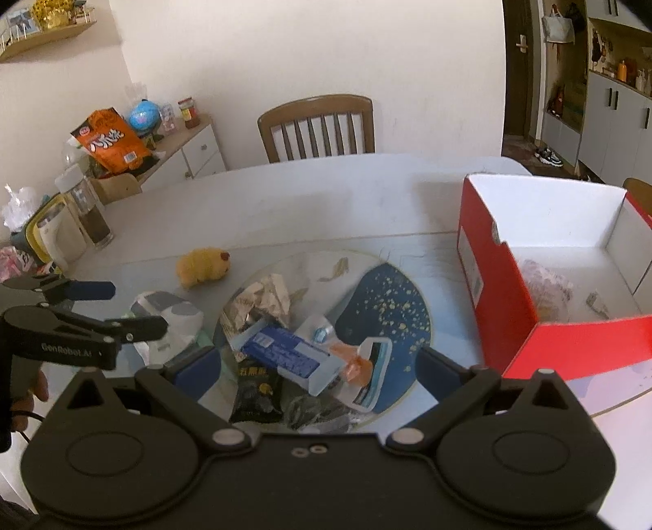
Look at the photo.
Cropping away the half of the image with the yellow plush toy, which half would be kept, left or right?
right
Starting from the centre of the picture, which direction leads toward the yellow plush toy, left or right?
left
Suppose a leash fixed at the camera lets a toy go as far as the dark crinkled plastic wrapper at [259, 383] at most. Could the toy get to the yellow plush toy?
no
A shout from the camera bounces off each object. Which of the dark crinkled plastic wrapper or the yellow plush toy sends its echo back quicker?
the dark crinkled plastic wrapper
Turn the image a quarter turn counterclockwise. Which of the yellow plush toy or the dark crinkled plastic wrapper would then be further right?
the dark crinkled plastic wrapper
